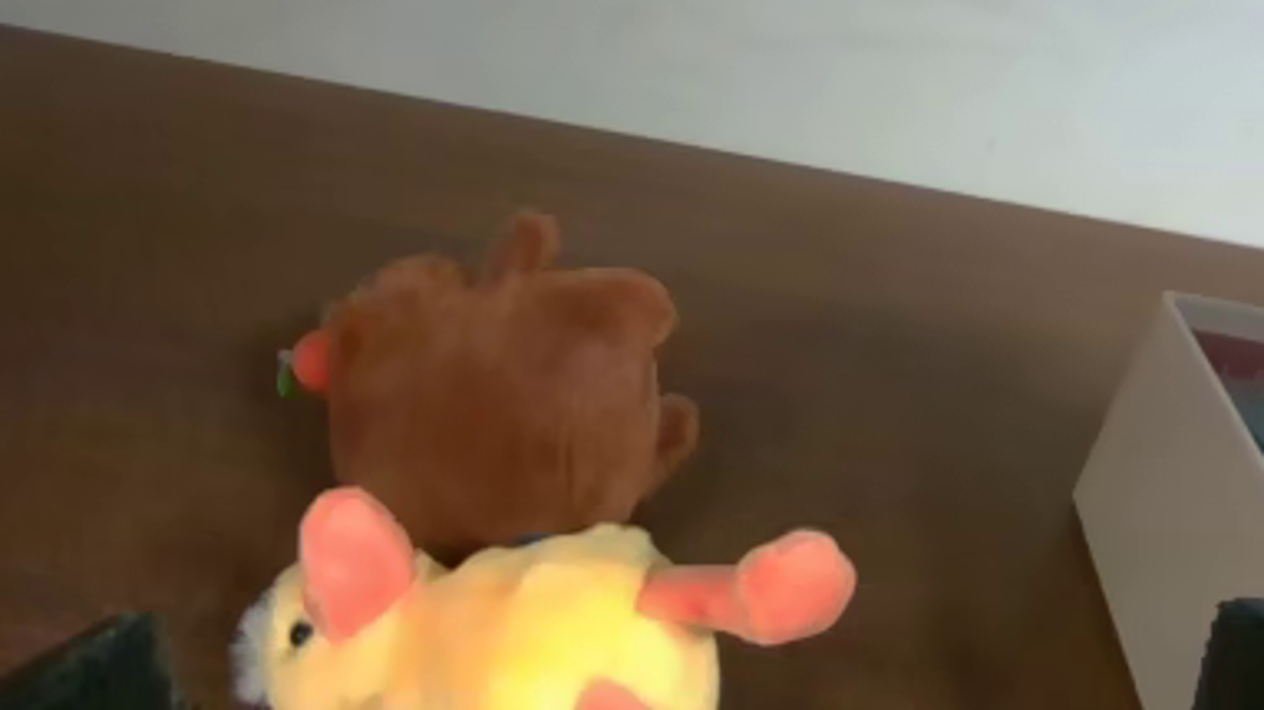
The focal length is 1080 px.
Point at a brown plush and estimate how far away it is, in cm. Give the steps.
Location: (513, 434)
Opposite edges: (334, 457), (670, 329)
Apparent size = √((670 − 334)² + (457 − 329)²) = 360 px
True size ≈ 10.2 cm
Distance from the camera = focal length × true size / apparent size = 1080 × 10.2 / 360 = 30.6 cm
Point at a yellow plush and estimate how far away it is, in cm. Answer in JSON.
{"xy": [513, 678], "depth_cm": 21.9}
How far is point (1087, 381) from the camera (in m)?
0.476
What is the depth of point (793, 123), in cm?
61.8
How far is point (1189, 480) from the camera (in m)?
0.317
